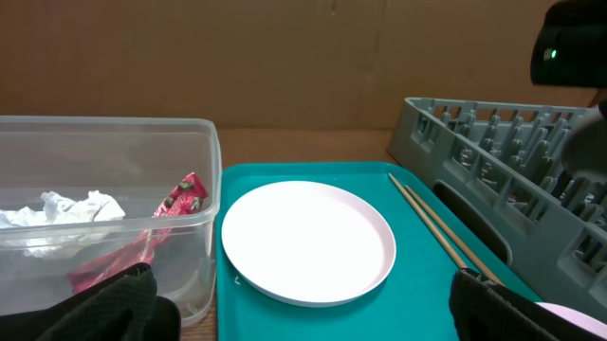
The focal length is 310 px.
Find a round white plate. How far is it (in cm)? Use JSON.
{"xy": [308, 237], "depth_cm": 34.7}
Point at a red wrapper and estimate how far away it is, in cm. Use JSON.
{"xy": [182, 204], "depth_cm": 29.1}
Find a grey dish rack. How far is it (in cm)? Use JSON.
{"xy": [486, 173], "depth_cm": 38.7}
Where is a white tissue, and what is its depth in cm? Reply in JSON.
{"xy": [66, 211], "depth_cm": 28.9}
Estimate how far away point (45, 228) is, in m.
0.180
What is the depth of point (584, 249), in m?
0.281
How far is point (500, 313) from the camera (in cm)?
7.2
